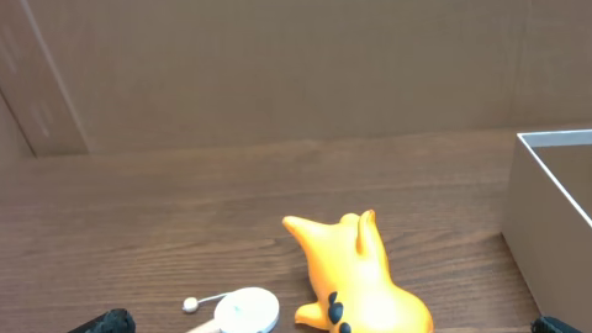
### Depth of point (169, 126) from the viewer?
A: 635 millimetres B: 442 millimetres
A

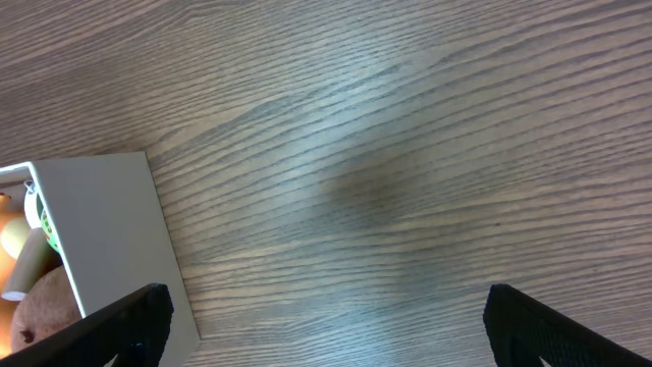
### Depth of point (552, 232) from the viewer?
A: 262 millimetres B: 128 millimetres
A

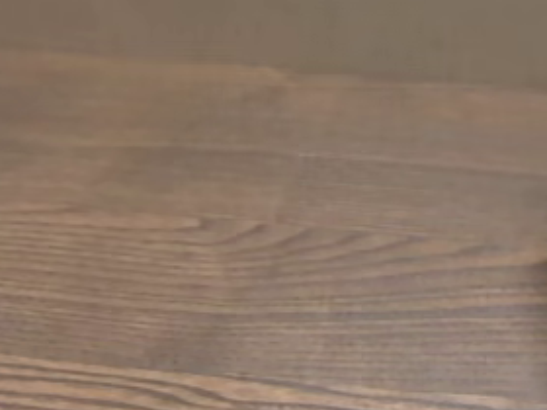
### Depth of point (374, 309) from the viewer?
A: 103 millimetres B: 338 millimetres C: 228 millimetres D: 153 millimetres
B

